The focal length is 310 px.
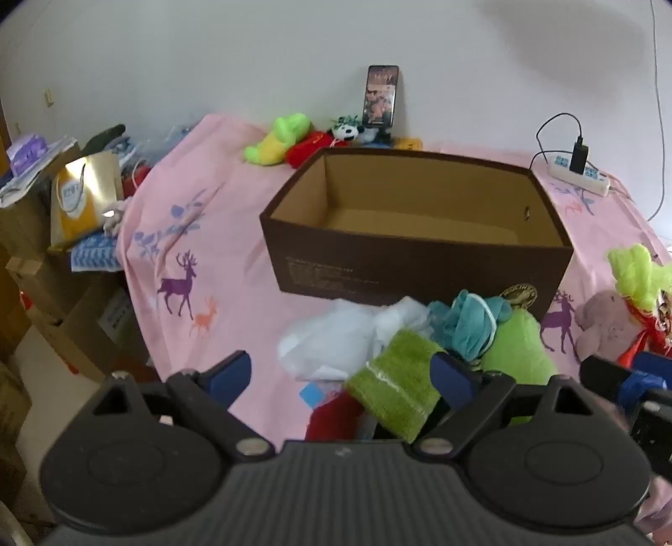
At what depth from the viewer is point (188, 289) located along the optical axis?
0.482m

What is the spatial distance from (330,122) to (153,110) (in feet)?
2.073

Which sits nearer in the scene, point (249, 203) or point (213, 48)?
point (249, 203)

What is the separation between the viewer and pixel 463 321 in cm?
24.0

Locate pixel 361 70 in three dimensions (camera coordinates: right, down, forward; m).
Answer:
(0.039, -0.513, 0.642)

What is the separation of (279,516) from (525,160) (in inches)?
33.66

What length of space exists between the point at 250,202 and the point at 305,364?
40.6 centimetres

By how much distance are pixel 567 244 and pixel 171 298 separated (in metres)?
0.570

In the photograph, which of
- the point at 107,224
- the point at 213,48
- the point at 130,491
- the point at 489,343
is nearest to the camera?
the point at 130,491

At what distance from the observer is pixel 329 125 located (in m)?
0.765

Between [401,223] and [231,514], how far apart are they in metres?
0.465

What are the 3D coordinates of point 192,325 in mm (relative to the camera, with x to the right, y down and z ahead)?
(-252, 74, 468)

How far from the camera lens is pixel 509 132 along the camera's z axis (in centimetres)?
65.5

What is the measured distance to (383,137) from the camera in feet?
2.358

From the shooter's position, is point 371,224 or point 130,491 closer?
point 130,491

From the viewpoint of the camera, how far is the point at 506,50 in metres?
0.509

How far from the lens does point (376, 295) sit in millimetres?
336

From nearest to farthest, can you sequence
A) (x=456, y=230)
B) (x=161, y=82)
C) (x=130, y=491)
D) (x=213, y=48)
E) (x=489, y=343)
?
(x=130, y=491), (x=489, y=343), (x=456, y=230), (x=213, y=48), (x=161, y=82)

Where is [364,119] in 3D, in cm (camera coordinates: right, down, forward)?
(4.3, -37.6, 66.6)

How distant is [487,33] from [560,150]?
35.7cm

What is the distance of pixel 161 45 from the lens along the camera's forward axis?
0.631m

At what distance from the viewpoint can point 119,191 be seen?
1.982 feet

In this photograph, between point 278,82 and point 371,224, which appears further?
point 278,82
